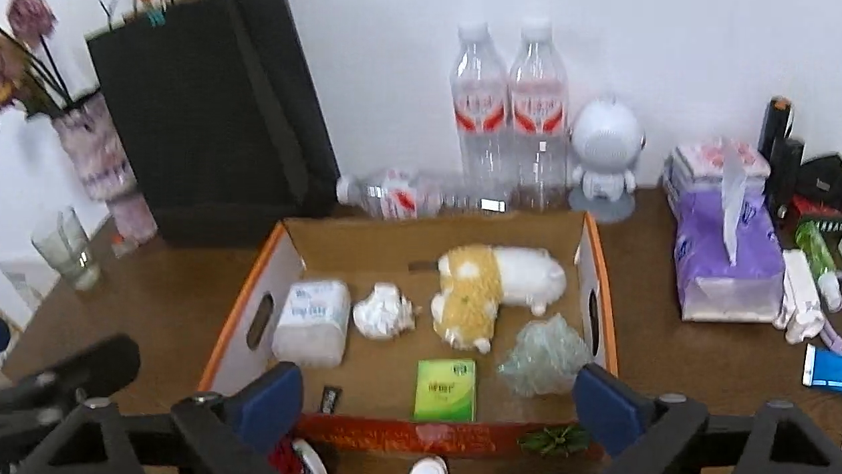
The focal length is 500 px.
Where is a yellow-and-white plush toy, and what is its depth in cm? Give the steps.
Location: (482, 279)
Edge pixels: (435, 295), (550, 303)
Span in the image = √((550 − 435)² + (303 − 295)²) = 115 px
Physical span ≈ 10.9 cm
Distance = focal length × physical span / span in the image = 500 × 10.9 / 115 = 47.4 cm
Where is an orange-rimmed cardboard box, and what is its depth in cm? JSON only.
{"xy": [356, 251], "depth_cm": 53.8}
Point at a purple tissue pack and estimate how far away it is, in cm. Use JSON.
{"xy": [746, 291], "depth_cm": 38.1}
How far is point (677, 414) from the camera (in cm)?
8.3
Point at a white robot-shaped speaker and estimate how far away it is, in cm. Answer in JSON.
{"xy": [608, 134], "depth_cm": 49.8}
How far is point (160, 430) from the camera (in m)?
0.078
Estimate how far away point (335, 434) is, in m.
0.363
